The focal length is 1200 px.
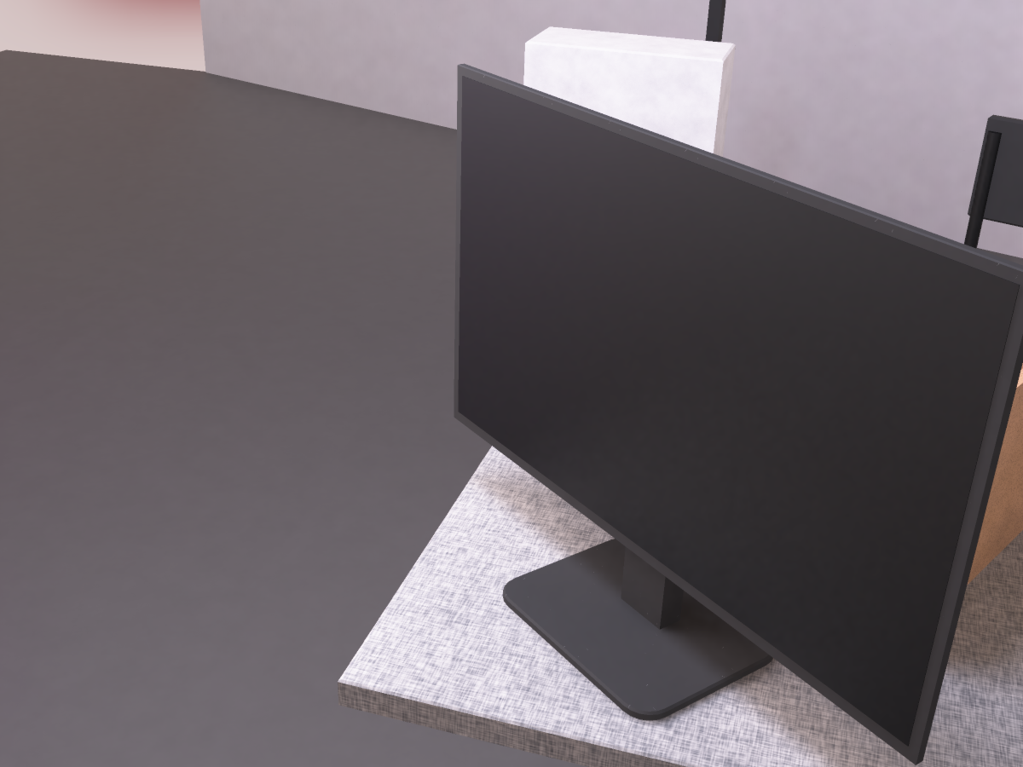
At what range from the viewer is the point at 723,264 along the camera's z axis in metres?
0.899

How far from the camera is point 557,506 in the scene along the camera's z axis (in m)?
1.293

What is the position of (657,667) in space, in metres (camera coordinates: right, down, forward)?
(0.128, 0.248, 1.051)

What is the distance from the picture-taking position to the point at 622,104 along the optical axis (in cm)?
237.0

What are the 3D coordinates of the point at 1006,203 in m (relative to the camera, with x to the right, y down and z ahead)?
(1.048, -0.382, 2.552)

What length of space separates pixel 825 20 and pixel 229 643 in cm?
316.9

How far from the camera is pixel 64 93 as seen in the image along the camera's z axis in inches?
227.76

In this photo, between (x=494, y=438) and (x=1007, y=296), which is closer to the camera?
(x=1007, y=296)

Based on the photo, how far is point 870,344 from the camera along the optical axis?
80.2cm

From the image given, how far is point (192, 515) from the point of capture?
102.88 inches

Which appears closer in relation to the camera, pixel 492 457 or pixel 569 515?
pixel 569 515

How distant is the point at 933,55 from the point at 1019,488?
3.287m

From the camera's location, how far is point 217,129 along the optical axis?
531.5 centimetres

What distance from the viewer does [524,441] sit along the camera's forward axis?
1191mm

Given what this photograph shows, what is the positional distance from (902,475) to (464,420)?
0.570 meters

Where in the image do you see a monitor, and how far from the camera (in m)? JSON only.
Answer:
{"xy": [728, 408], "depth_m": 0.933}

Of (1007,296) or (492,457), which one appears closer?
(1007,296)

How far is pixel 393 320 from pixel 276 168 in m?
1.568
